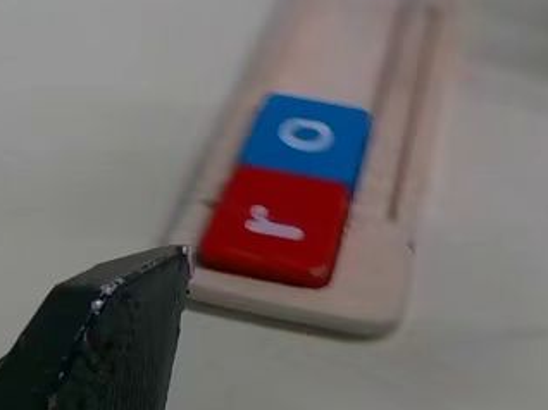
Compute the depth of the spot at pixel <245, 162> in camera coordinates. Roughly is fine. 18cm.
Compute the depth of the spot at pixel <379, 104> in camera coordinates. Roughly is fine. 21cm.
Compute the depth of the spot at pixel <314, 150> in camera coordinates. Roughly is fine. 19cm.
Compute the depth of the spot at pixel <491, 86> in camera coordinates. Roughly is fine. 21cm.
